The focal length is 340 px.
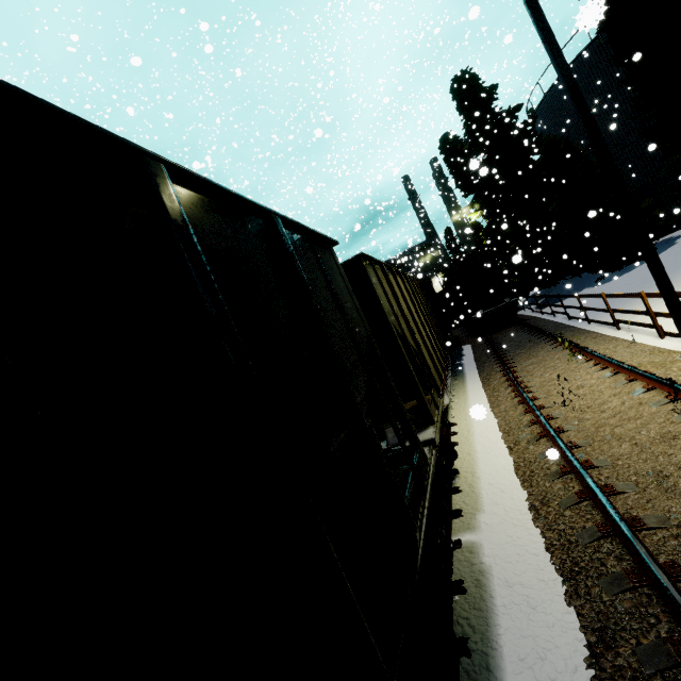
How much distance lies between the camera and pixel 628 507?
4035 mm

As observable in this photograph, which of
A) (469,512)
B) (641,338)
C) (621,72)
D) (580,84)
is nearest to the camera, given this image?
(469,512)

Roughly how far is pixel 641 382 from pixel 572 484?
12.0 ft

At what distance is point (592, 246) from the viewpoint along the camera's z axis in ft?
65.7

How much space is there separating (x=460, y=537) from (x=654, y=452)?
297cm

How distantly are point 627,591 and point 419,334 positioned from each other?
523 cm

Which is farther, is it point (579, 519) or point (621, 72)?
point (621, 72)

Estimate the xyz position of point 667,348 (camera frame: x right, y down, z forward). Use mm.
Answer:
(7988, 195, 8312)

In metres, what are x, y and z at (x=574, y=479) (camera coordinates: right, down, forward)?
(3.37, 2.00, 4.91)

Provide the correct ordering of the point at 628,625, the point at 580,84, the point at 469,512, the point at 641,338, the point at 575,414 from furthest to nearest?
1. the point at 580,84
2. the point at 641,338
3. the point at 575,414
4. the point at 469,512
5. the point at 628,625

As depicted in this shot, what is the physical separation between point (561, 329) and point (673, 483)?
12195mm

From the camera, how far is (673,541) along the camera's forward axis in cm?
340

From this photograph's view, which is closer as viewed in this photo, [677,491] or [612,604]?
[612,604]

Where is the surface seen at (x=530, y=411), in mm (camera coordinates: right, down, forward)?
(4321, 1610, 7746)

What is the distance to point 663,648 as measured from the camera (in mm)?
2594

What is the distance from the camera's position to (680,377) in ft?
20.9

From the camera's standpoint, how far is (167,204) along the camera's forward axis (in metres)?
1.55

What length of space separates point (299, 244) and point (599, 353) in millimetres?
9222

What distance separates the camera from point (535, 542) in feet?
13.9

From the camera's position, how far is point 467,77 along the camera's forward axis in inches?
840

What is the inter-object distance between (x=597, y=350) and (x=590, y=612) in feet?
28.5

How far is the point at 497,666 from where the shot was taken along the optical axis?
117 inches
